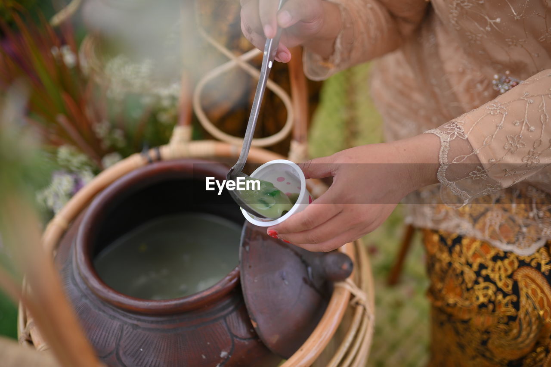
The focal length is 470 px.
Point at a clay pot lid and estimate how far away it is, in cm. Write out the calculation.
Position in the image: (285, 287)
Opposite edges: (263, 227), (298, 347)
Span in pixels = √((298 - 263)² + (347 - 227)²) = 125 px
True span ≈ 13.8 cm
Depth = focal length × true span / span in pixels = 470 × 13.8 / 125 = 51.9 cm
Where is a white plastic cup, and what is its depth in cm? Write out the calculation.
Position in the image: (284, 184)
Opposite edges: (267, 226), (291, 161)
Span in pixels = √((291 - 267)² + (226 - 161)²) = 69 px
True span ≈ 6.7 cm
Depth = focal length × true span / span in pixels = 470 × 6.7 / 69 = 45.6 cm
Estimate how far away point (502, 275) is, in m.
0.557
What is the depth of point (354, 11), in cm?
58.9
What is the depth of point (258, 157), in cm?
63.4
